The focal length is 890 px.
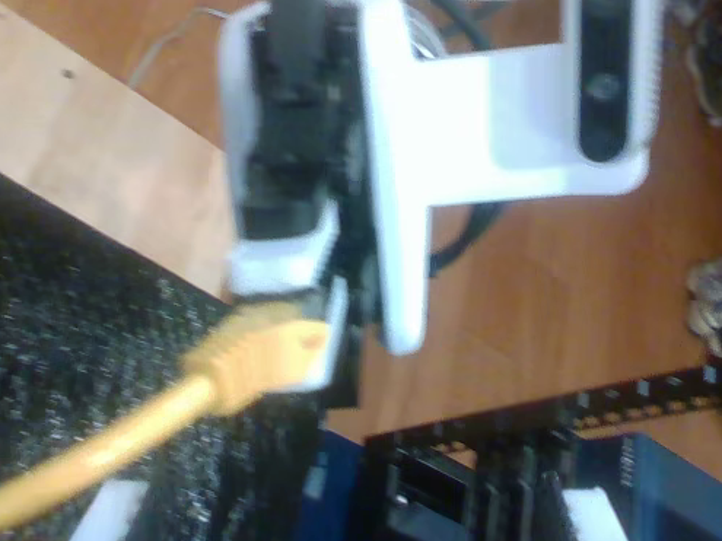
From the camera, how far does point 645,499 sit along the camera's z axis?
0.541m

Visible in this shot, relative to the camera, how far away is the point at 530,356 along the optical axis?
2.430 meters

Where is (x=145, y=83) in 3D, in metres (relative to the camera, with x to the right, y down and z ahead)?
(-0.447, -0.386, 1.859)

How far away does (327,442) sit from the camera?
0.745 metres

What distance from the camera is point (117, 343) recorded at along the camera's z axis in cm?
57.2

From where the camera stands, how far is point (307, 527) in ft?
2.327

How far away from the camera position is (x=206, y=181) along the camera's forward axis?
794 mm

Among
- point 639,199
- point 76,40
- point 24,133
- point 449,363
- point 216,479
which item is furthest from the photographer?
point 639,199

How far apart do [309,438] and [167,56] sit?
1.434m

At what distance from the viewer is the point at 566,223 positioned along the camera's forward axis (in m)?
2.734

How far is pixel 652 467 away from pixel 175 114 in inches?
60.35

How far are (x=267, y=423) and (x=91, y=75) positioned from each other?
33.0 centimetres

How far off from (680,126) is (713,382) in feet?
10.559

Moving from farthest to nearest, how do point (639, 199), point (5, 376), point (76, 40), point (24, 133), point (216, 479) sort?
point (639, 199), point (76, 40), point (24, 133), point (216, 479), point (5, 376)

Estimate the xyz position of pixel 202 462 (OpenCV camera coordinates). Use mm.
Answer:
(-107, 129, 595)

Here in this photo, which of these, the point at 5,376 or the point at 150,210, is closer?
the point at 5,376

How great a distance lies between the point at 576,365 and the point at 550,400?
6.709ft

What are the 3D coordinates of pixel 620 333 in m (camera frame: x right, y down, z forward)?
(0.814, 0.197, 2.793)

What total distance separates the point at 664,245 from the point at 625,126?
3.025m

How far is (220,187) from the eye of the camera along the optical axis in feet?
2.631

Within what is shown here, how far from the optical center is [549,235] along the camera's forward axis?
8.673ft

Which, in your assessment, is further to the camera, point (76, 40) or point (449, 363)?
point (449, 363)

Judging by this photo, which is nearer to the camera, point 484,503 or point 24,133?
point 484,503
